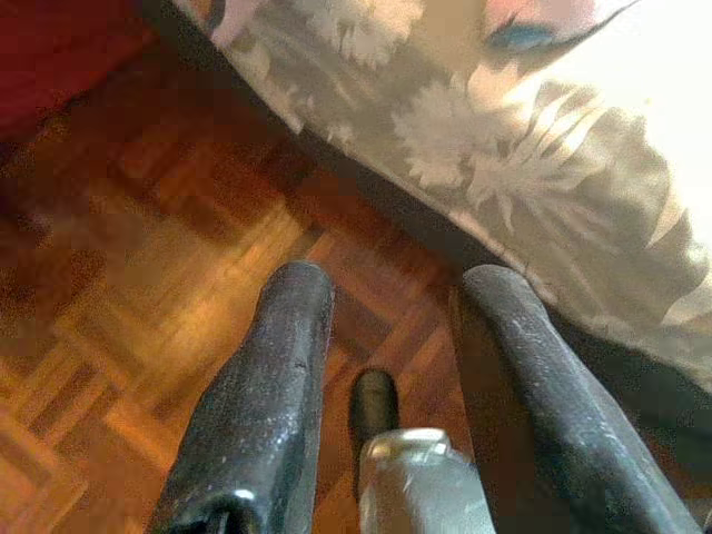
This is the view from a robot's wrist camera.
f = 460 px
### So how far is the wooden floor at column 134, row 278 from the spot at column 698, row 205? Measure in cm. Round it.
Roughly 69 cm

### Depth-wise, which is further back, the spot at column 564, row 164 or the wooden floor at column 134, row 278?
The wooden floor at column 134, row 278

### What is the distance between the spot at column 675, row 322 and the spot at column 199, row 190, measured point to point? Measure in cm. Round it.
Roughly 63 cm

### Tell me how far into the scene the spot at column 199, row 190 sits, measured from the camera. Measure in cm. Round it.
Roughly 70 cm

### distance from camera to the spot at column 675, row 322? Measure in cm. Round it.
Roughly 33 cm

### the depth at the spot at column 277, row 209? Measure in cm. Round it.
Roughly 70 cm

